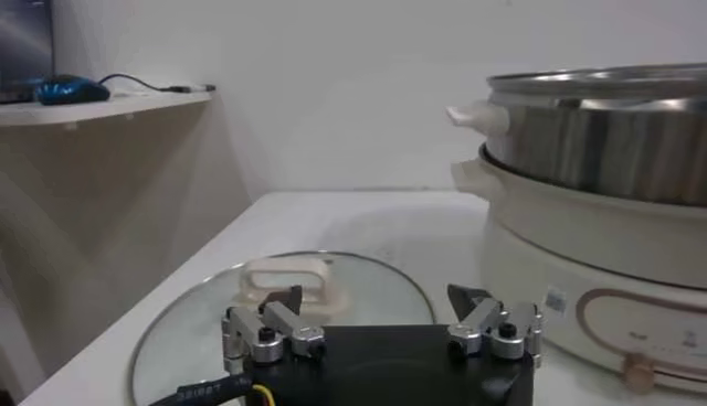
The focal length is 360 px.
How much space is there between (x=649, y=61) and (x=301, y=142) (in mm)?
620

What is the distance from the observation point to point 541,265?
299 millimetres

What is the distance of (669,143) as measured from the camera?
212mm

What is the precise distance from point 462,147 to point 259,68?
0.417 metres

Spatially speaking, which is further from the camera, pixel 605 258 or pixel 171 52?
pixel 171 52

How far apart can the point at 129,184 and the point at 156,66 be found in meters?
0.272

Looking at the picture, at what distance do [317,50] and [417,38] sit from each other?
181 mm

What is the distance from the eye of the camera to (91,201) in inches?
32.95

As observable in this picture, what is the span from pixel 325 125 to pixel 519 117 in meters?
0.476

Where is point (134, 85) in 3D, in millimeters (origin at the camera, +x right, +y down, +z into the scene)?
(-397, -215, 640)

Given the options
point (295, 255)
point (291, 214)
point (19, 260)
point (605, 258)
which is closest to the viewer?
point (605, 258)

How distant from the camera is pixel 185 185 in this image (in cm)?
79.7

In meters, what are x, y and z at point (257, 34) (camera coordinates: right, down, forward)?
(-0.184, -0.319, 0.670)

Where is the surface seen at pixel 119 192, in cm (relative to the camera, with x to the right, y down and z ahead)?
(-54.1, -3.2, 82.1)

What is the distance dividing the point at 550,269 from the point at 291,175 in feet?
1.858

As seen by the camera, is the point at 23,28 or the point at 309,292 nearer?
the point at 309,292

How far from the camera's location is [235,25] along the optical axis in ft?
2.197

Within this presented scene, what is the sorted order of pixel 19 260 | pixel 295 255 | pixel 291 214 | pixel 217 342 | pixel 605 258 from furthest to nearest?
pixel 19 260 > pixel 291 214 > pixel 295 255 > pixel 217 342 > pixel 605 258

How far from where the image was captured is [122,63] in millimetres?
723

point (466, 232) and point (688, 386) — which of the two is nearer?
point (688, 386)

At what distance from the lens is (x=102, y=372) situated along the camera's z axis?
1.038ft

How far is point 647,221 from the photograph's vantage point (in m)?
0.232

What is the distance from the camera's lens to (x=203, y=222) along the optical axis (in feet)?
2.707
